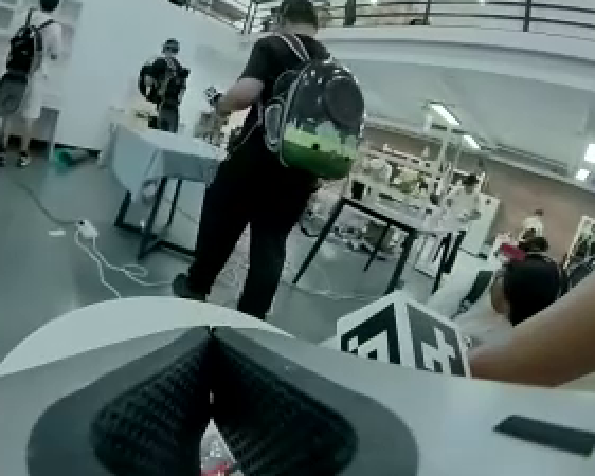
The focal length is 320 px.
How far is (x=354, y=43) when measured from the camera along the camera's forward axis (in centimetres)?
468.6

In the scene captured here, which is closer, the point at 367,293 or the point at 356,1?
the point at 367,293

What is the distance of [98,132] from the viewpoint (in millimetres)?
3622

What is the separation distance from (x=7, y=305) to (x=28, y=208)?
1164 mm

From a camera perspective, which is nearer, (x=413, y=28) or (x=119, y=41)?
(x=119, y=41)

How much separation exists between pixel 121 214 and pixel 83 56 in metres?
2.608

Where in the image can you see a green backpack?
[316, 113]

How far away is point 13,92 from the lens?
1874mm

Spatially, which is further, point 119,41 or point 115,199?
point 119,41

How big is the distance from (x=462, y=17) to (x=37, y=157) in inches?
239.32

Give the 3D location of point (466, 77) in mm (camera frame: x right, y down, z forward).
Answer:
(2501, -2115, 4151)

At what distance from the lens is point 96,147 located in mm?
3706

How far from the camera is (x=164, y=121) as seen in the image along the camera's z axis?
11.487 ft

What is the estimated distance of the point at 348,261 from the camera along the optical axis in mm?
3699

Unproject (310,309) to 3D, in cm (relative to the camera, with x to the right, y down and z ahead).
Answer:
(9.7, 50.8, 234.6)

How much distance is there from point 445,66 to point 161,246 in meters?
4.237

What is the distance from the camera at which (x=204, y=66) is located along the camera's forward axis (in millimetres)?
5563

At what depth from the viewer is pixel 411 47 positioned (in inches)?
165.09
